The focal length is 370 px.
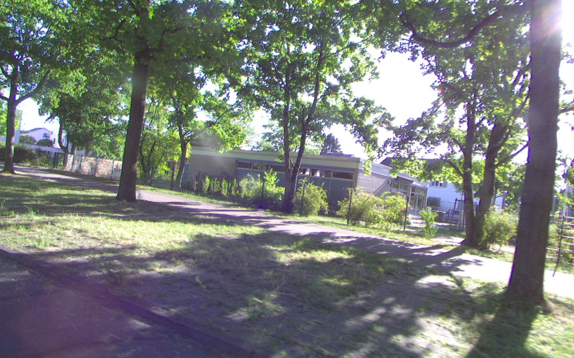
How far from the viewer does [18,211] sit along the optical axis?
9.09 metres

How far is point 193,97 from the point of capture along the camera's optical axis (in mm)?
22693

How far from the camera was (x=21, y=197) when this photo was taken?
38.5 ft

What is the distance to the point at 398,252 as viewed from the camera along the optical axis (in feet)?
33.5

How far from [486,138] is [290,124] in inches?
387

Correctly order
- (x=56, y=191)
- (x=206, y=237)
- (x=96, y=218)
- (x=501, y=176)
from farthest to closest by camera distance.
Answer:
1. (x=56, y=191)
2. (x=501, y=176)
3. (x=96, y=218)
4. (x=206, y=237)

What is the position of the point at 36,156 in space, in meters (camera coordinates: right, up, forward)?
(-23.12, 2.01, 34.28)

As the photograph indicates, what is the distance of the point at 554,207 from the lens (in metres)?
5.68

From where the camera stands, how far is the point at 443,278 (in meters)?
7.34

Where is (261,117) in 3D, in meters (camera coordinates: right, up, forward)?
(-1.51, 3.57, 22.44)

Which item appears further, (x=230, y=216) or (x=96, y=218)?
(x=230, y=216)

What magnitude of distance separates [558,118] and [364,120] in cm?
1512

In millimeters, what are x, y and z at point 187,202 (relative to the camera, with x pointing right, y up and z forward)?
(-4781, -1100, 17704)

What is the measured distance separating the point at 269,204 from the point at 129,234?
12317 mm

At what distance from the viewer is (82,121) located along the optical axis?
29.5 meters

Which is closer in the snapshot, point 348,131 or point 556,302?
point 556,302

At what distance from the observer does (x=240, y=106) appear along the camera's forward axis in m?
24.0

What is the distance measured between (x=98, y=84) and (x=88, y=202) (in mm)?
18576

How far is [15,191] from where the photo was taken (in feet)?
43.5

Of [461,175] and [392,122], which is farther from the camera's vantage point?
[392,122]

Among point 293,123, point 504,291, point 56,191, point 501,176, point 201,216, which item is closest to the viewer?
point 504,291

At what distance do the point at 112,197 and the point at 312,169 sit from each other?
14.1 metres

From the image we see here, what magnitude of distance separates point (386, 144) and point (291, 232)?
632 centimetres
